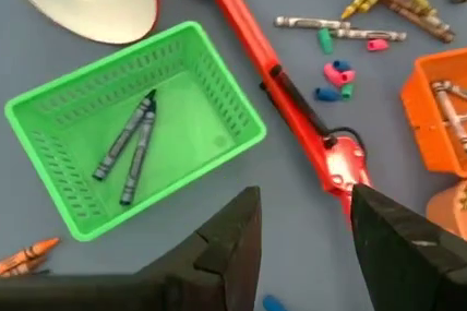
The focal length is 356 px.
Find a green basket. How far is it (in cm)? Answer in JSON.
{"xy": [218, 73], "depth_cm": 28.4}
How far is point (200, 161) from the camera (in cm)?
31.2
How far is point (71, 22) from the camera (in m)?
0.309
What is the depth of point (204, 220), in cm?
30.4
